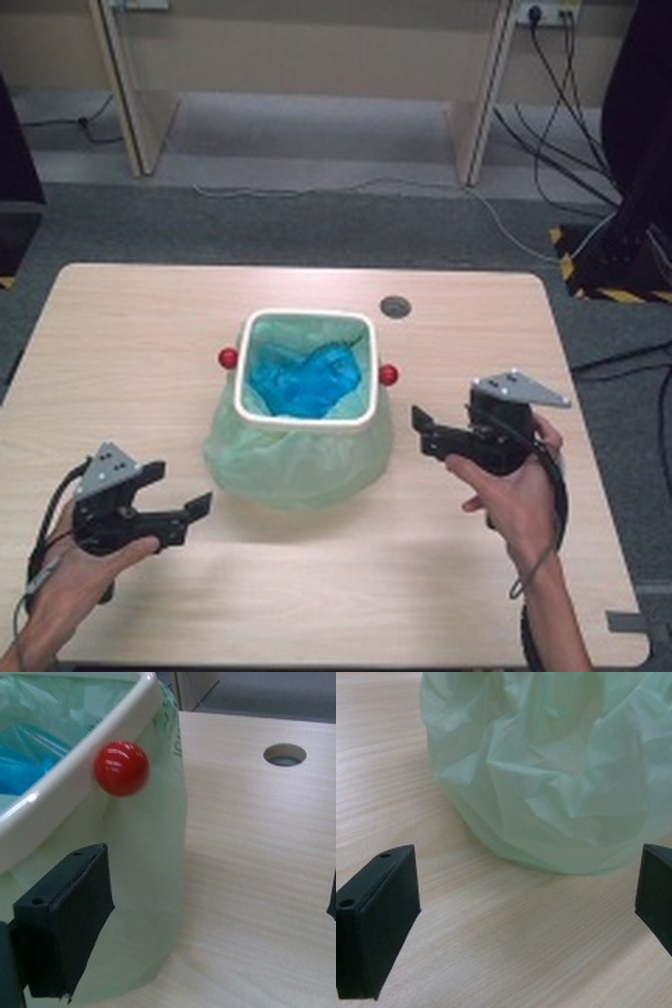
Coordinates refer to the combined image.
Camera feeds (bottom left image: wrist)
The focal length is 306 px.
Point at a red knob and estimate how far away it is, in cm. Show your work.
Pixel: (121, 769)
Edge pixels: (94, 768), (149, 768)
Span in pixels = 149 − 94 = 55 px
True span ≈ 2.4 cm
Distance = focal length × true span / span in pixels = 306 × 2.4 / 55 = 13.4 cm
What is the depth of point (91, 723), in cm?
22.1
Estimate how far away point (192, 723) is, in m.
0.445
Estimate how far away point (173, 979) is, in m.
0.210
